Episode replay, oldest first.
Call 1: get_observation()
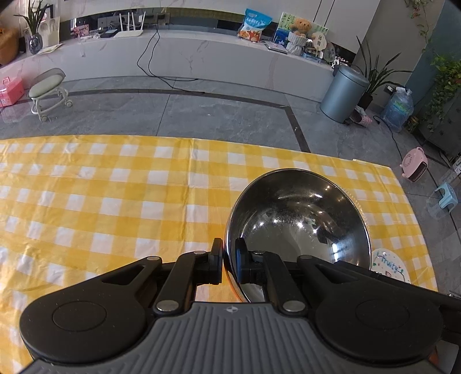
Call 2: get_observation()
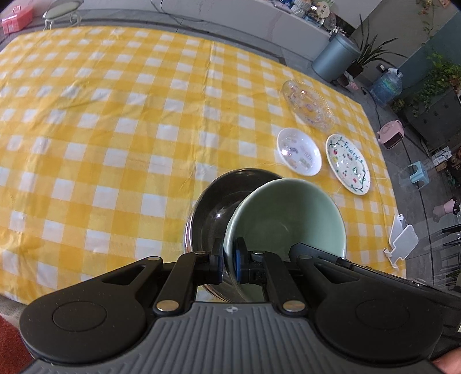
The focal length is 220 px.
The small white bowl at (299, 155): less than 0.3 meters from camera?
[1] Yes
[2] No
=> 2
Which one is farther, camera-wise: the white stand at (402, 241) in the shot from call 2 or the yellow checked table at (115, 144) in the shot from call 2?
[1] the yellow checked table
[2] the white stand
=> 2
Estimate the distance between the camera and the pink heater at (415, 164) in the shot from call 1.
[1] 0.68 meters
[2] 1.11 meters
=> 2
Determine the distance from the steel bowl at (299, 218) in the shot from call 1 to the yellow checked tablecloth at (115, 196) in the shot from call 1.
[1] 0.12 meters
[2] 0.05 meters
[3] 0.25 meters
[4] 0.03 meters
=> 3
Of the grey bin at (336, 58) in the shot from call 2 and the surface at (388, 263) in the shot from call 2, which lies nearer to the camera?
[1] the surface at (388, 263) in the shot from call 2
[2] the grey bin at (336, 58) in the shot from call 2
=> 1
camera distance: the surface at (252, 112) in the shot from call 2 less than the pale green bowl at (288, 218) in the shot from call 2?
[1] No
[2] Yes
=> 1
